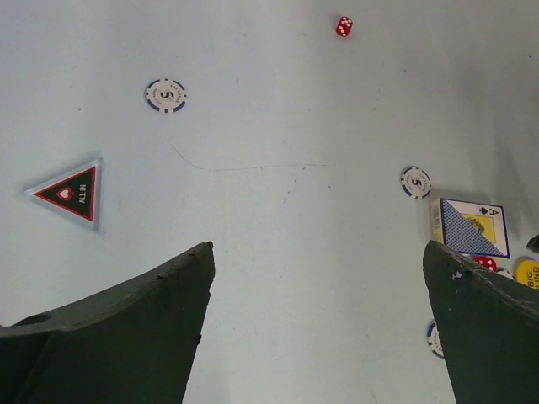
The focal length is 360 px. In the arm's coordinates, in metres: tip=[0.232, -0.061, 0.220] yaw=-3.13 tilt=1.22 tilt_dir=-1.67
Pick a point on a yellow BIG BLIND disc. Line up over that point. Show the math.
Yellow BIG BLIND disc: at (530, 273)
Going straight down, the gripper lands at: (257, 294)
Offset right in the picture ≈ 0.333 m
Offset up in the picture ≈ 0.030 m
Picture right, in the arm's axes = (cos(yaw), sin(yaw)) = (cos(-3.13), sin(-3.13)) = (-1.000, -0.012)
Picture up, in the arm's axes = (-sin(yaw), cos(yaw)) = (0.012, -1.000)
Move = offset right × picture right + offset up × picture up = 0.333 × (-1.000, -0.012) + 0.030 × (0.012, -1.000) = (-0.333, -0.034) m
Target = tip + move = (0.232, -0.061) + (-0.333, -0.034) = (-0.101, -0.095) m
Length of the move = √((-0.333)² + (-0.034)²) = 0.335 m
Lined up before moving (within 0.02 m)? 0.335 ≥ 0.02, so no
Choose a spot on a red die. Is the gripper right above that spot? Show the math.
Red die: at (344, 27)
Going straight down, the gripper lands at: (257, 294)
Offset right in the picture ≈ 0.093 m
Offset up in the picture ≈ 0.337 m
Picture right, in the arm's axes = (cos(yaw), sin(yaw)) = (cos(-3.13), sin(-3.13)) = (-1.000, -0.012)
Picture up, in the arm's axes = (-sin(yaw), cos(yaw)) = (0.012, -1.000)
Move = offset right × picture right + offset up × picture up = 0.093 × (-1.000, -0.012) + 0.337 × (0.012, -1.000) = (-0.089, -0.338) m
Target = tip + move = (0.232, -0.061) + (-0.089, -0.338) = (0.143, -0.399) m
Length of the move = √((-0.089)² + (-0.338)²) = 0.350 m
Lined up (within 0.02 m)? 0.350 ≥ 0.02, so no
